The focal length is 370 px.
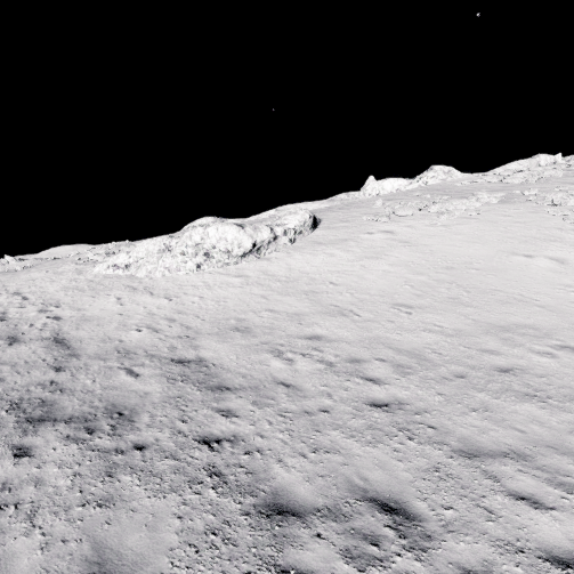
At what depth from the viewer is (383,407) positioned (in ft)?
28.6

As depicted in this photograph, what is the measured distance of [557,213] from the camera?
23452 mm

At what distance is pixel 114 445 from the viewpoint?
22.7ft

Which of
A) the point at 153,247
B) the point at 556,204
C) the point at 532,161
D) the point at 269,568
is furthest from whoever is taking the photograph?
the point at 532,161

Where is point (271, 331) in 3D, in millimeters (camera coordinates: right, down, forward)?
(-624, 1643, 13148)

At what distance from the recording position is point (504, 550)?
5197 mm

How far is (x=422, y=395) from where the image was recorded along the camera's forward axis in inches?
363

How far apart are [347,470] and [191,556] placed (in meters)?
3.07

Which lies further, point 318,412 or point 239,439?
point 318,412

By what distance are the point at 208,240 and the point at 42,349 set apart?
1109 cm

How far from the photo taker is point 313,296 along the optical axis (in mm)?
16734

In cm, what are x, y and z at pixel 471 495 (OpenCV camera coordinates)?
(308, 352, 617)

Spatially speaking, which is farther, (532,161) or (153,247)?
(532,161)

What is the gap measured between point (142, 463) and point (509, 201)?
28.9 meters

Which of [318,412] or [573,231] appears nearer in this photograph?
[318,412]

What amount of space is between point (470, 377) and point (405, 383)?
185 cm

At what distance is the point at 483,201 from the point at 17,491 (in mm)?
29740

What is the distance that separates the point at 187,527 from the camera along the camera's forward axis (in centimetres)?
516

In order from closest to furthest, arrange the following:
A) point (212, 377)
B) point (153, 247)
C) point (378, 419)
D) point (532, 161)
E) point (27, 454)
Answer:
point (27, 454) → point (378, 419) → point (212, 377) → point (153, 247) → point (532, 161)

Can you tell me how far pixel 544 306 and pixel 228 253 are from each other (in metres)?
15.3

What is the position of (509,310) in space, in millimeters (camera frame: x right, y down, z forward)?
(8223, 944, 14195)

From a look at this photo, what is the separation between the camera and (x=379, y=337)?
12534 mm

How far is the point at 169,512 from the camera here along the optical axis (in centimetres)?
539
